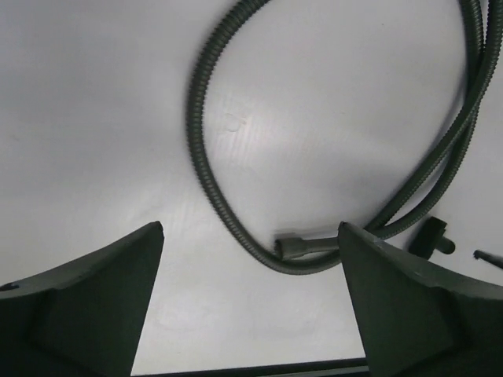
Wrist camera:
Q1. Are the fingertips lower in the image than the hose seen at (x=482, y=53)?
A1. Yes.

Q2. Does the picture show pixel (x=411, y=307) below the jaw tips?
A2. Yes.

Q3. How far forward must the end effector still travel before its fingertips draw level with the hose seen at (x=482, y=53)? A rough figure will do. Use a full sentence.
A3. The forward distance from the fingertips along the gripper's axis to the hose seen at (x=482, y=53) is 0.23 metres.

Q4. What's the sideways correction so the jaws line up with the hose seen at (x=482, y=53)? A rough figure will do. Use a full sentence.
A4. Compared with the fingertips, the hose seen at (x=482, y=53) sits off to the side by 0.24 metres to the right.

